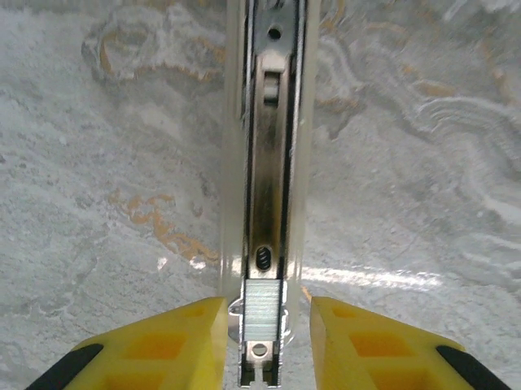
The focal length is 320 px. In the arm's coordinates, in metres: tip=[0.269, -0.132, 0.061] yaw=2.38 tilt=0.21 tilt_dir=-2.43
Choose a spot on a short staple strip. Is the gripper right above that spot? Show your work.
Short staple strip: at (262, 310)
Where the gripper would land: (268, 293)
Error right in the image ≈ -0.002 m
Error up in the image ≈ -0.006 m
Image right, in the arm's axes = (cos(yaw), sin(yaw)) = (cos(2.38), sin(2.38)) = (-0.724, 0.690)
Image up, in the arm's axes = (-sin(yaw), cos(yaw)) = (-0.690, -0.724)
Move = error right × image right + error up × image up = -0.002 × (-0.724, 0.690) + (-0.006) × (-0.690, -0.724) = (0.006, 0.003) m
Target = tip + move = (0.269, -0.132) + (0.006, 0.003) = (0.275, -0.129) m
Length of the move = √(0.006² + 0.003²) = 0.007 m
Lined up (within 0.02 m)? 0.007 < 0.02, so yes
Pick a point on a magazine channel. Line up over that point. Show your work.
Magazine channel: at (273, 211)
Where the gripper would land: (268, 293)
Error right in the image ≈ 0.001 m
Error up in the image ≈ 0.028 m
Image right, in the arm's axes = (cos(yaw), sin(yaw)) = (cos(2.38), sin(2.38)) = (-0.724, 0.690)
Image up, in the arm's axes = (-sin(yaw), cos(yaw)) = (-0.690, -0.724)
Move = error right × image right + error up × image up = 0.001 × (-0.724, 0.690) + 0.028 × (-0.690, -0.724) = (-0.020, -0.020) m
Target = tip + move = (0.269, -0.132) + (-0.020, -0.020) = (0.249, -0.152) m
Length of the move = √((-0.020)² + (-0.020)²) = 0.028 m
Lined up already (within 0.02 m)? 0.028 ≥ 0.02, so no
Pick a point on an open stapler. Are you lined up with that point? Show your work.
Open stapler: at (273, 162)
Where the gripper would land: (268, 293)
Error right in the image ≈ 0.002 m
Error up in the image ≈ 0.043 m
Image right, in the arm's axes = (cos(yaw), sin(yaw)) = (cos(2.38), sin(2.38)) = (-0.724, 0.690)
Image up, in the arm's axes = (-sin(yaw), cos(yaw)) = (-0.690, -0.724)
Move = error right × image right + error up × image up = 0.002 × (-0.724, 0.690) + 0.043 × (-0.690, -0.724) = (-0.031, -0.030) m
Target = tip + move = (0.269, -0.132) + (-0.031, -0.030) = (0.238, -0.162) m
Length of the move = √((-0.031)² + (-0.030)²) = 0.043 m
Lined up (within 0.02 m)? 0.043 ≥ 0.02, so no
